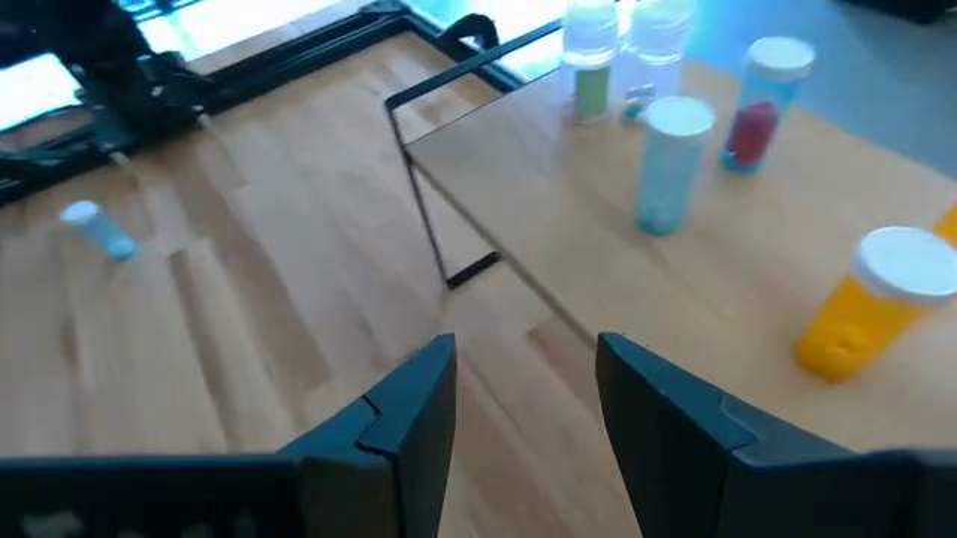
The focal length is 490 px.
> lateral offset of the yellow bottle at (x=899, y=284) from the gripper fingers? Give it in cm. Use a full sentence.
The sideways correction needed to align the end effector with the yellow bottle at (x=899, y=284) is 10.8 centimeters right.
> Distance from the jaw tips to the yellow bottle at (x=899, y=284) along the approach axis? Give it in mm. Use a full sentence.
The approach depth from the fingertips to the yellow bottle at (x=899, y=284) is about 33 millimeters.
